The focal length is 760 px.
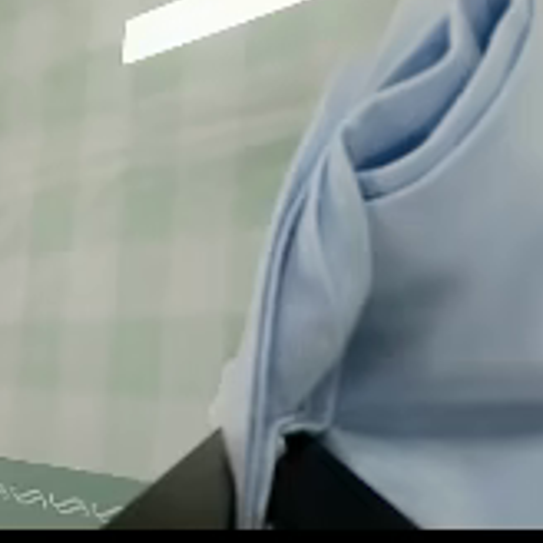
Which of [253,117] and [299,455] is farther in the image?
[253,117]

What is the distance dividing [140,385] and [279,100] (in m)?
0.148

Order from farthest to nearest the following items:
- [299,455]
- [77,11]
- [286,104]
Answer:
[77,11]
[286,104]
[299,455]

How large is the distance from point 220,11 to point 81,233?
13.4 cm

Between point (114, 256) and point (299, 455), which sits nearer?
point (299, 455)

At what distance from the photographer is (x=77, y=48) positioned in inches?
17.16

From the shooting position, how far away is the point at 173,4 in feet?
1.269

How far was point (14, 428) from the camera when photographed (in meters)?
0.419

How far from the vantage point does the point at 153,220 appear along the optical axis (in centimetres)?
37.3

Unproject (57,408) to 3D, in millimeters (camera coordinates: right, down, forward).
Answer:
(-113, 73, 398)

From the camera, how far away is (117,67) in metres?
0.411

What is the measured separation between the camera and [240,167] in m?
0.344

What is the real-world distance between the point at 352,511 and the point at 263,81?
9.62 inches

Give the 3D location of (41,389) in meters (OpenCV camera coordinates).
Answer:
(-0.125, 0.064, 0.409)

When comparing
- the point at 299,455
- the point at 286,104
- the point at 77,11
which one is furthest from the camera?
the point at 77,11

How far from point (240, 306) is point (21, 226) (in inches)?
6.90

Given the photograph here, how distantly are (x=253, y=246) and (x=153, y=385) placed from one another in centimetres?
8.4

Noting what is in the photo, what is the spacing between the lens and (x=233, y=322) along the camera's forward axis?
0.331 m

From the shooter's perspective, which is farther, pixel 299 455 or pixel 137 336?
pixel 137 336

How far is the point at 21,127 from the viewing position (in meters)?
0.458

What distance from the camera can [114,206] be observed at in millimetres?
391

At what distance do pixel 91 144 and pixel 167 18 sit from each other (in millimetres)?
78

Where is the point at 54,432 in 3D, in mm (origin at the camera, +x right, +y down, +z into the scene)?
(-115, 85, 397)
